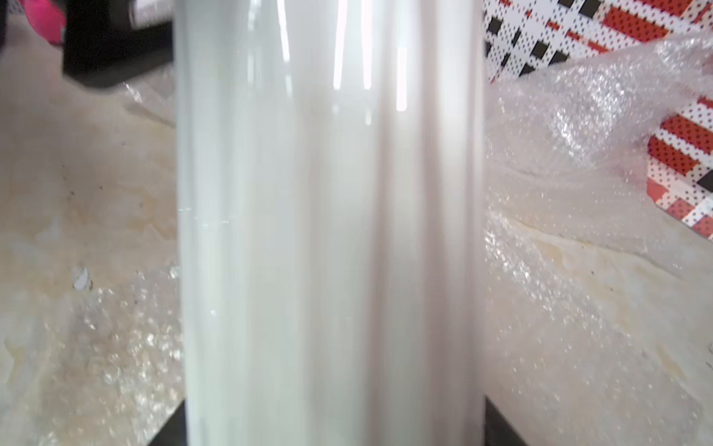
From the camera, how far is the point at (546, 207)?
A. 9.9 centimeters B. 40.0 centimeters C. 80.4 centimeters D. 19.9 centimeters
B
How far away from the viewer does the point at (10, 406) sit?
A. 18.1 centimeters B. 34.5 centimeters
A
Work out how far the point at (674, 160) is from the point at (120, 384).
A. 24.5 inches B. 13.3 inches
A
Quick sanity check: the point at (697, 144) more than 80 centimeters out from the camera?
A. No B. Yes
A
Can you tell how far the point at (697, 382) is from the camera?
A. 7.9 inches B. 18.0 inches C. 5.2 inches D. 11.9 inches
D
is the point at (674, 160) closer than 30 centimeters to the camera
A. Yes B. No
B
